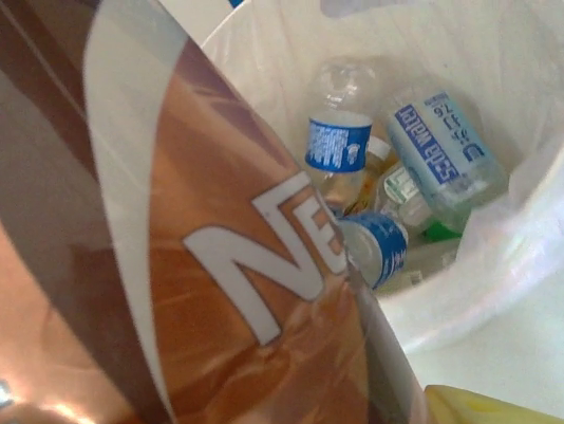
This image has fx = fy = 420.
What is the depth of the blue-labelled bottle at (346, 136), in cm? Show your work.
Actual size ≈ 5.2 cm
Opposite edges: (308, 135), (368, 137)
Apparent size = sqrt((368 - 308)^2 + (137 - 135)^2) = 60 px
Distance from the camera = focal length * actual size / apparent size = 420 * 5.2 / 60 = 36.4 cm
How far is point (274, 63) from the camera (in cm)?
35.2
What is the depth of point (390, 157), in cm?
43.0
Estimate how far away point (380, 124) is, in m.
0.394
